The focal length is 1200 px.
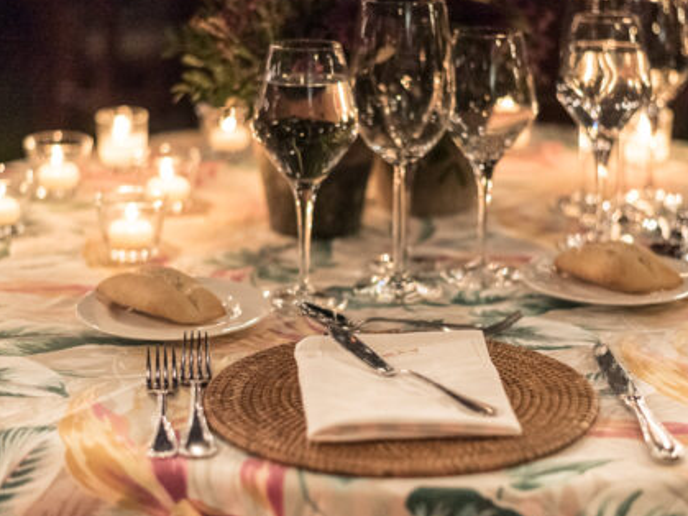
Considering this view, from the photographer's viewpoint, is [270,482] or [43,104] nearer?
[270,482]

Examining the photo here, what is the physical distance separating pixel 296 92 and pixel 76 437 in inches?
20.1

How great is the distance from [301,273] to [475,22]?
557 mm

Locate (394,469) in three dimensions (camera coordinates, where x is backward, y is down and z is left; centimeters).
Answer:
(-103, 18, -4)

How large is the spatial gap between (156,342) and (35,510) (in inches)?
12.9

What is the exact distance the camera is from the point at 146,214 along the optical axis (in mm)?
1763

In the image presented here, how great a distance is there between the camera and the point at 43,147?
210cm

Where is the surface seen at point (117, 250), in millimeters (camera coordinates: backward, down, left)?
(-1750, -11, 331)

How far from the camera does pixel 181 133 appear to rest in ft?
8.73

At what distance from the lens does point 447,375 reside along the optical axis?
1.20 m

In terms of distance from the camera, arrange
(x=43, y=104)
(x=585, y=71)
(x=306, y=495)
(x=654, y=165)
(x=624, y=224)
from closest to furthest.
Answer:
(x=306, y=495) < (x=585, y=71) < (x=624, y=224) < (x=654, y=165) < (x=43, y=104)

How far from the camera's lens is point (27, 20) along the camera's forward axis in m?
5.17

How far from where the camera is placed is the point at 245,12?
1.78m

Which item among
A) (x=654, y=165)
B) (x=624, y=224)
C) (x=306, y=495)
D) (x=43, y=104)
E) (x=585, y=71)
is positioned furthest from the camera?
(x=43, y=104)

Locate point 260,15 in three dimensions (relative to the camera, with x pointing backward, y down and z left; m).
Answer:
(-1.78, -0.36, 0.12)

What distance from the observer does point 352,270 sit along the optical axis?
1.74 meters

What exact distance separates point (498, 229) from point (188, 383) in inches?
33.0

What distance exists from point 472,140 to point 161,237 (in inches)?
22.1

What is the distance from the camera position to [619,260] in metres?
1.53

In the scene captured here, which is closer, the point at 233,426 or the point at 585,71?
the point at 233,426

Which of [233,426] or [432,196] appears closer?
[233,426]

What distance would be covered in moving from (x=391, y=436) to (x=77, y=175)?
121 centimetres

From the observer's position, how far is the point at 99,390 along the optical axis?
1236 millimetres
